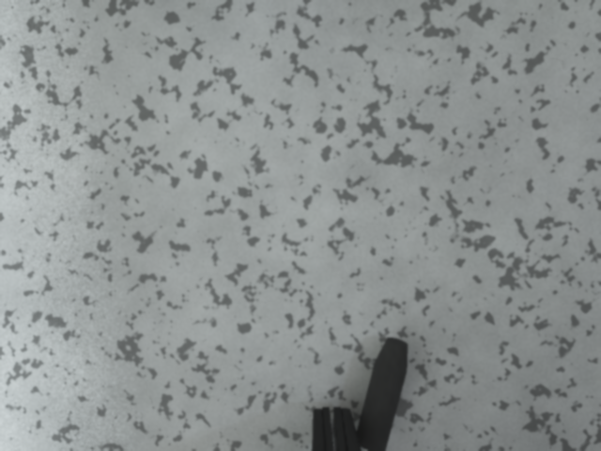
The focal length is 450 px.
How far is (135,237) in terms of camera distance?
12.9cm

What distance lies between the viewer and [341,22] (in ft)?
0.396

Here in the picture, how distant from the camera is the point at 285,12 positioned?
122 millimetres

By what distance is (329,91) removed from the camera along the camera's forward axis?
12.2 cm

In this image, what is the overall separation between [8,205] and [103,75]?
0.155 ft

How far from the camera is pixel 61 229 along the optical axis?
13.0 centimetres

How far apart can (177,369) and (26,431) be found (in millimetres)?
51

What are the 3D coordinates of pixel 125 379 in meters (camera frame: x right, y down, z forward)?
(-0.052, 0.045, 0.132)

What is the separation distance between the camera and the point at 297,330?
0.127 m

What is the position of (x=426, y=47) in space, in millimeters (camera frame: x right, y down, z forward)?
(34, -48, 119)

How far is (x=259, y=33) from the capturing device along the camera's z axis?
12.2cm

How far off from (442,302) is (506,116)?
0.053 metres

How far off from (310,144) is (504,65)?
2.18 inches

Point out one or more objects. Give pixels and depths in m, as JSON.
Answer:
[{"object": "plug", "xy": [383, 396], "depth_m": 0.117}]

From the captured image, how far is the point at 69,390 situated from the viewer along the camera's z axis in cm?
13.3
